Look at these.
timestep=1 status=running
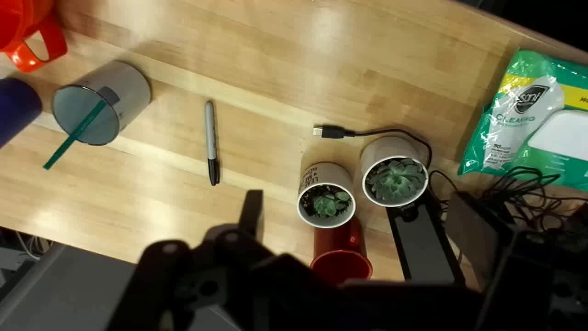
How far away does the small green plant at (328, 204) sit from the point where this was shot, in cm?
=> About 46.3 centimeters from the camera.
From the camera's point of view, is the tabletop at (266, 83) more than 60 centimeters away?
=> no
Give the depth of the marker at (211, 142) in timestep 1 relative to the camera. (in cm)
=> It's about 47.0 centimeters away.
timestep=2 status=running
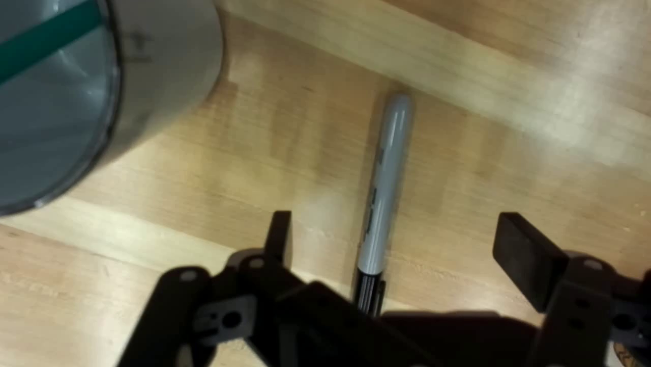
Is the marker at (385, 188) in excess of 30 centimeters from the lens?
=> no
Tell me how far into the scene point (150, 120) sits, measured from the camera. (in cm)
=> 9.6 centimeters or so.
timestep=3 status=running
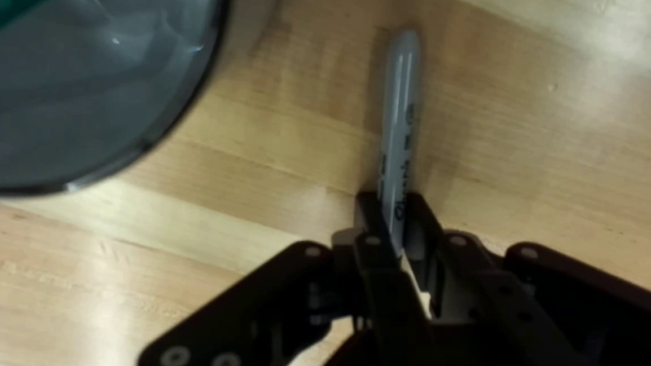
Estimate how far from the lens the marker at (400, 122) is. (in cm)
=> Around 14.7 centimeters.
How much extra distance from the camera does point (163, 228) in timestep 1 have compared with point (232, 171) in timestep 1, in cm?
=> by 8.2 centimeters
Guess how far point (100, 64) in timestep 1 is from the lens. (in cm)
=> It's 43.1 centimeters away.
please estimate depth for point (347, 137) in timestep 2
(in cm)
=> Roughly 17.1 centimeters from the viewpoint.
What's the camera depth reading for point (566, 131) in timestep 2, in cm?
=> 17.1 centimeters, roughly.
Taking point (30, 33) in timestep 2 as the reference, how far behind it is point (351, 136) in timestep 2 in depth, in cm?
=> It's 7.1 centimeters farther away.
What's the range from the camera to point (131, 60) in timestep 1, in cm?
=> Close to 42.5 centimeters.
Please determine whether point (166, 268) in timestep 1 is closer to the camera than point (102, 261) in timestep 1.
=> yes
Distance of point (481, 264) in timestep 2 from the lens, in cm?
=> Somewhere near 19.5 centimeters.
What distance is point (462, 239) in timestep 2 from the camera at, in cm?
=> 19.0 centimeters or so.
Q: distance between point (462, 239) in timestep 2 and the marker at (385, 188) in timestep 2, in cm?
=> That's roughly 5.4 centimeters.
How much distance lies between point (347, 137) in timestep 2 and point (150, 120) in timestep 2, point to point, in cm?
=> The distance is about 9.3 centimeters.
